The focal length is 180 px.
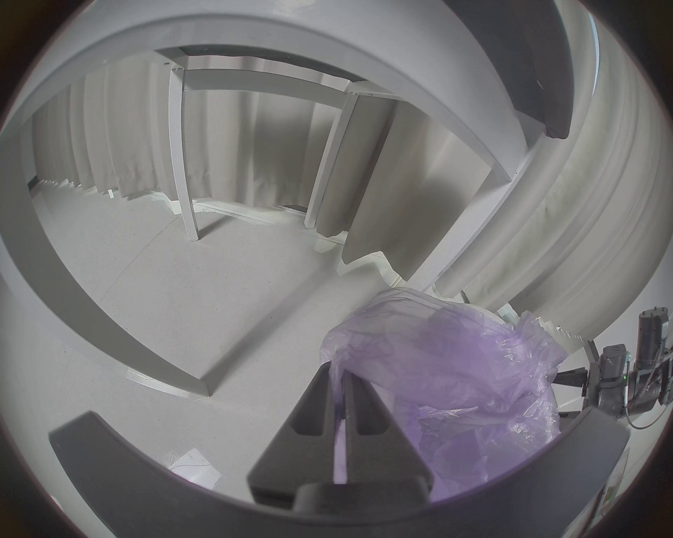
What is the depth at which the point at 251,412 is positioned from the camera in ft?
0.711

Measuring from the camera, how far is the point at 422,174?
36.7 centimetres

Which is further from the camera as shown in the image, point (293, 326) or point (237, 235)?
point (237, 235)

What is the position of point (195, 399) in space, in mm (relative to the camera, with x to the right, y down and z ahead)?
(-218, 202, 198)

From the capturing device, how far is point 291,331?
0.329 metres

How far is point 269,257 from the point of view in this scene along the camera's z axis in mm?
431

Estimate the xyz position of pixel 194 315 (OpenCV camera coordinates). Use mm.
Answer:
(-270, 86, 284)

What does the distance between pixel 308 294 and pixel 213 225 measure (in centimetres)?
34.1

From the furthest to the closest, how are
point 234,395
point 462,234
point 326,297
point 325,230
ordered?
point 325,230
point 326,297
point 234,395
point 462,234

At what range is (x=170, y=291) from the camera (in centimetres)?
29.4

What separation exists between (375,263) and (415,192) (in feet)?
0.780

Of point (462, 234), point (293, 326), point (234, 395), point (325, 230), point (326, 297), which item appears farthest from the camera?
point (325, 230)

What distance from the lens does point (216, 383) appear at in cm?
22.8

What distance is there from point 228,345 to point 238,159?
443 mm

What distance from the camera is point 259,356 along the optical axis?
280 mm

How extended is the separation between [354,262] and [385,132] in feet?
1.109

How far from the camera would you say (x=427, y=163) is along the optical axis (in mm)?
349

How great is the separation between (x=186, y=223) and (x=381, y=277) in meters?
0.533

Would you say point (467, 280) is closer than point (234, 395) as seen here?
No

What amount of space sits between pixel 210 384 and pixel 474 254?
61.3 cm

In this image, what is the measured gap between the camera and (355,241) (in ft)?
1.401

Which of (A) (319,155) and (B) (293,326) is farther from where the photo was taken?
(A) (319,155)

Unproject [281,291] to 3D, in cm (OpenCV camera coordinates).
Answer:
(-11.7, 4.6, 38.1)
